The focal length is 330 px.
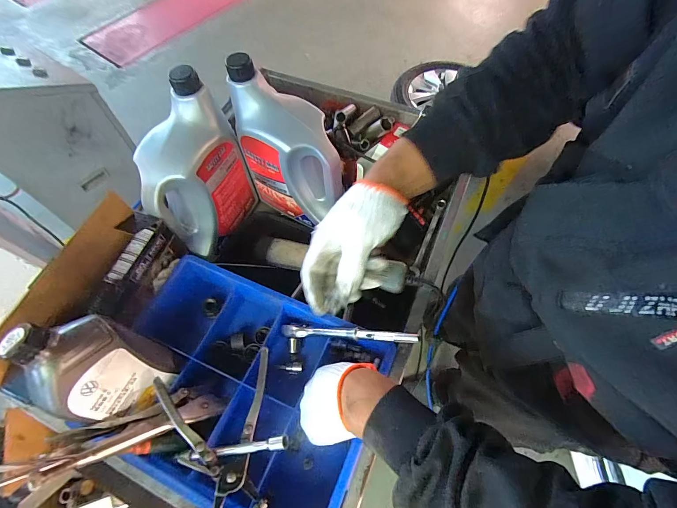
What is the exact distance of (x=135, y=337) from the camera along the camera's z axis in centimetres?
44.0

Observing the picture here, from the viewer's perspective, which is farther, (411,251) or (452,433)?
(411,251)

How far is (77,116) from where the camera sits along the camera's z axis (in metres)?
0.943

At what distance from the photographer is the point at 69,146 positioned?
0.980 m

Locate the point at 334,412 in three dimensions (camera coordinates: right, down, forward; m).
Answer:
(-0.005, 0.187, 0.390)

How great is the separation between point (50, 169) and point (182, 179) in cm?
77.6

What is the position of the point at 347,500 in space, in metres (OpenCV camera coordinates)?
(0.011, 0.303, 0.407)

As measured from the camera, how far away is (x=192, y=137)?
0.533 metres

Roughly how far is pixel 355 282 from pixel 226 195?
38.8cm

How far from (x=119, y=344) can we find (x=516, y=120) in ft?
1.764

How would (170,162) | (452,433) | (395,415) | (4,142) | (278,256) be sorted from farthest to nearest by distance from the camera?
(4,142) > (278,256) > (170,162) > (395,415) > (452,433)

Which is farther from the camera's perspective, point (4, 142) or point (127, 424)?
point (4, 142)

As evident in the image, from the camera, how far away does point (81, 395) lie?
1.275 ft

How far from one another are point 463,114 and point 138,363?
508 millimetres

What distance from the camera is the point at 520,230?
33.4cm

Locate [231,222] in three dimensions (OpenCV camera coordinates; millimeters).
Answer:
(-218, -63, 672)

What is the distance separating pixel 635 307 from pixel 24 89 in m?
1.237

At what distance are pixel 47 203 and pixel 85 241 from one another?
77.1cm

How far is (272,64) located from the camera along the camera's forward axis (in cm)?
252.0

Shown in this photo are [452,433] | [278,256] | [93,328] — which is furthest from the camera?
[278,256]

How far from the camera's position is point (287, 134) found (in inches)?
21.63

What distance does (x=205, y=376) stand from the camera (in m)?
0.503

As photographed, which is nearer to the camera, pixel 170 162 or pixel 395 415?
pixel 395 415
